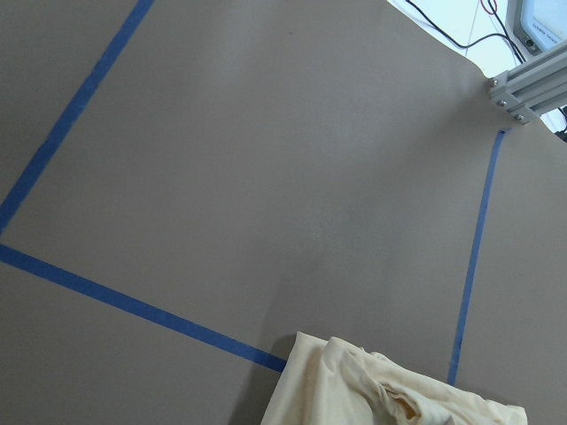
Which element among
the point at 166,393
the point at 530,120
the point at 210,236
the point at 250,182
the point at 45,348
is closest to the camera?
the point at 45,348

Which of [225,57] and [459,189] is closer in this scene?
[225,57]

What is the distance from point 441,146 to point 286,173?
19.6 cm

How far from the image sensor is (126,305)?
28.8 centimetres

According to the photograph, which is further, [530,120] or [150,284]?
[530,120]

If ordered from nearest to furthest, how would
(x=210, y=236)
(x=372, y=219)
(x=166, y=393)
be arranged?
(x=166, y=393)
(x=210, y=236)
(x=372, y=219)

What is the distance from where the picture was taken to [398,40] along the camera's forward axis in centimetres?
45.5

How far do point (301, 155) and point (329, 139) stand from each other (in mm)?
36

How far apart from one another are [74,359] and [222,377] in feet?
0.335

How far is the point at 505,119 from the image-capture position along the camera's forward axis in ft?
1.661

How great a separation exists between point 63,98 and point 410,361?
362 millimetres

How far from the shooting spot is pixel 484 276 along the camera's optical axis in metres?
0.441

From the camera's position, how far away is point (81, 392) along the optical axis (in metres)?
0.268

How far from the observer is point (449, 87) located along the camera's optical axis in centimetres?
47.6

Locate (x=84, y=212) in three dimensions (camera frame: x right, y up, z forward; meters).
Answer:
(-0.140, 0.002, 0.289)

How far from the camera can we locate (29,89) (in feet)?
0.947

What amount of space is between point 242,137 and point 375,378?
23.1 centimetres

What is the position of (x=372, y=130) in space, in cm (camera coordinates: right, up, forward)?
(8.9, 8.5, 41.5)

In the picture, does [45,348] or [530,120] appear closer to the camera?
[45,348]

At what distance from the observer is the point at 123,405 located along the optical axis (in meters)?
0.276

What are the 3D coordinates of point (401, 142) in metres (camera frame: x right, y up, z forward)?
(0.122, 0.075, 0.428)

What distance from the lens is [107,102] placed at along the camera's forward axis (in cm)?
31.0

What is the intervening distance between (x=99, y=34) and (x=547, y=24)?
0.782 meters
